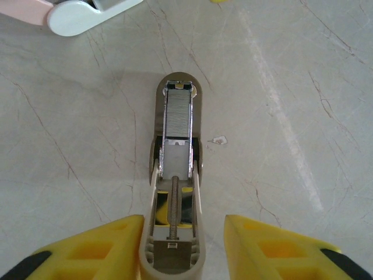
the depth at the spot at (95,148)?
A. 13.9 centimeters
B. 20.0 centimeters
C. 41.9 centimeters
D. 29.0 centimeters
A

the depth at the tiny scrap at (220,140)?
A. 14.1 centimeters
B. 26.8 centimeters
A

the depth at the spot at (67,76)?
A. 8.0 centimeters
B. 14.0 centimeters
B

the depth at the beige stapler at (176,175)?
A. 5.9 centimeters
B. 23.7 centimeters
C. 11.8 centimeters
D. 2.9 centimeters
C

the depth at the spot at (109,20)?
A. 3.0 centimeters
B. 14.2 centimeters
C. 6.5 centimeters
B

